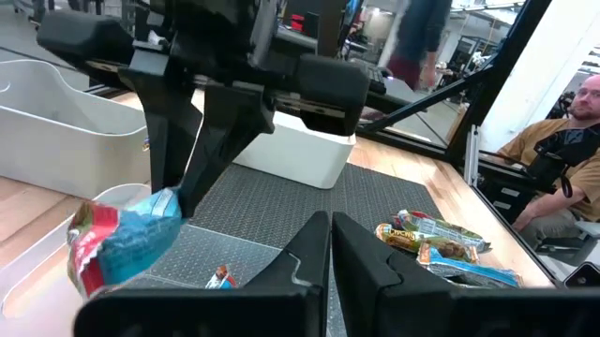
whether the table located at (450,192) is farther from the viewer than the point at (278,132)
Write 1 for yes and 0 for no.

1

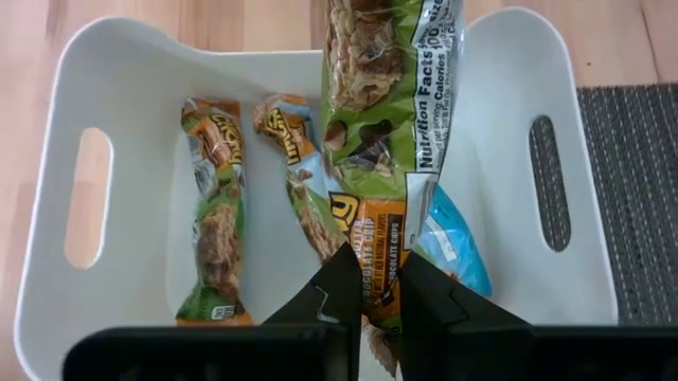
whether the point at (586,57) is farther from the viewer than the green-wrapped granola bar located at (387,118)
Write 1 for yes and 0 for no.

1

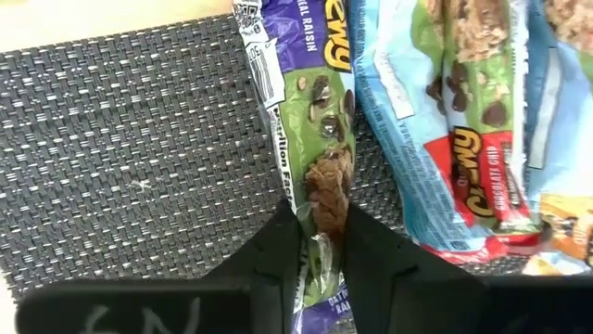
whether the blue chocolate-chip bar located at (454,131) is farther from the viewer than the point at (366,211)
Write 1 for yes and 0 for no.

0

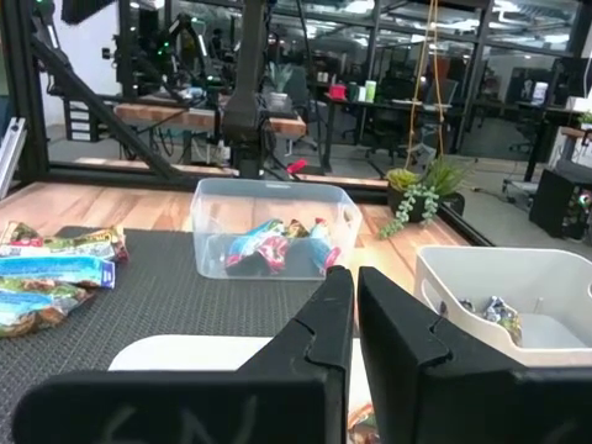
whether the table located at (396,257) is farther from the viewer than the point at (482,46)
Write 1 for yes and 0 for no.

0

